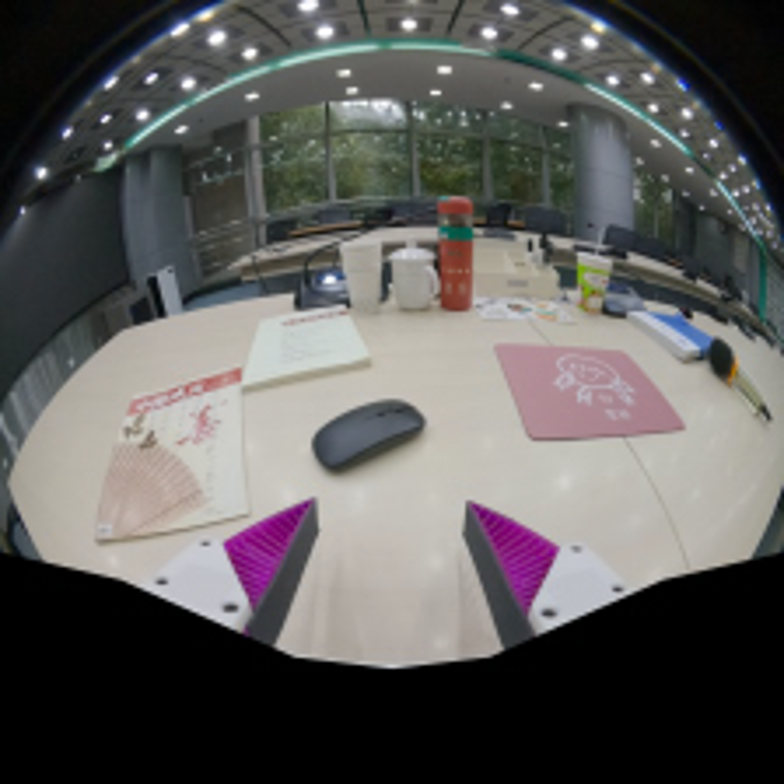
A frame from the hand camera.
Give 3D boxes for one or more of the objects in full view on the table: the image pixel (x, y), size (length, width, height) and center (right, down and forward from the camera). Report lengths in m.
1. black computer mouse: [351, 439], [0.104, 0.046, 0.026], [-0.022, 0.042, 0.285] m

